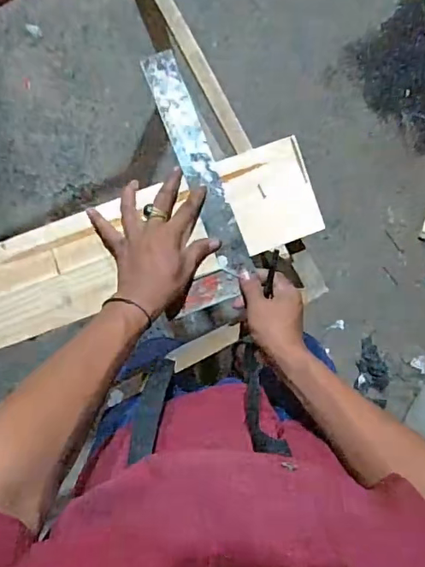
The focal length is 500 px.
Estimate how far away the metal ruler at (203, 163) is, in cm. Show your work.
Edge pixels: (155, 54), (240, 274)
True size ~ 28.9 cm
Size in the image = sqrt((240 - 155)**2 + (274 - 54)**2) = 236 px
Distance = focal length * true size / size in the image = 500 * 28.9 / 236 = 61.2 cm
